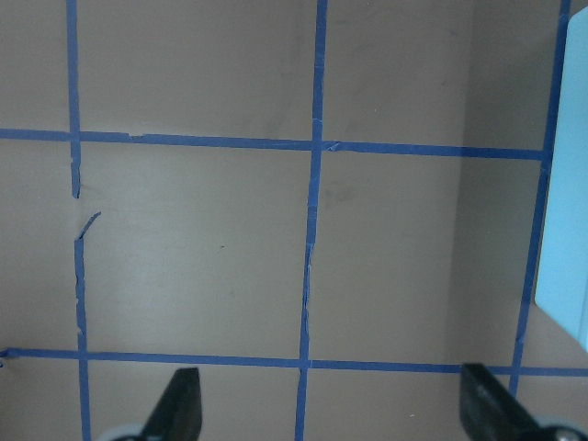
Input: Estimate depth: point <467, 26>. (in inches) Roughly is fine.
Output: 16
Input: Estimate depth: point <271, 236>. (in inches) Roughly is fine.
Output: 18
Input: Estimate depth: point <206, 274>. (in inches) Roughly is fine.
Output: 18
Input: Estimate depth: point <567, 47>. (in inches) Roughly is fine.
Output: 17
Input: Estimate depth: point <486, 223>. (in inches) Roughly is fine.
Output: 18
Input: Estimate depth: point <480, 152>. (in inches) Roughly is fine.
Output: 17
